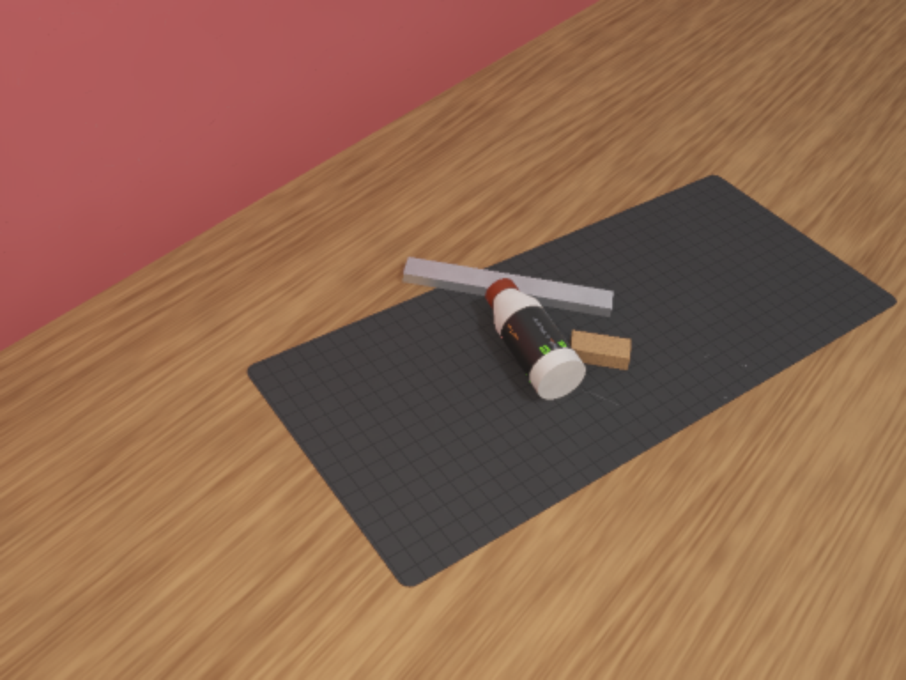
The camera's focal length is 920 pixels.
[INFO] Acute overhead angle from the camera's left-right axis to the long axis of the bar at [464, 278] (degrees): 9 degrees
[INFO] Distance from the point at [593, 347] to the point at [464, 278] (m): 0.144m
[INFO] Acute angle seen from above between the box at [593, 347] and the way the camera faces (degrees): 86 degrees
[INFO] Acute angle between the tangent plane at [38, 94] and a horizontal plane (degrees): 90 degrees
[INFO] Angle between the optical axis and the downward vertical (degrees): 45 degrees
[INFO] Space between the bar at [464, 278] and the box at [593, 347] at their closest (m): 0.042m
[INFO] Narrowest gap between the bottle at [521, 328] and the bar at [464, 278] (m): 0.009m
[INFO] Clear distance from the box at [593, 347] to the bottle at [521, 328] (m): 0.008m
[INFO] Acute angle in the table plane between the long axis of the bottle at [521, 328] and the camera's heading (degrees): 29 degrees
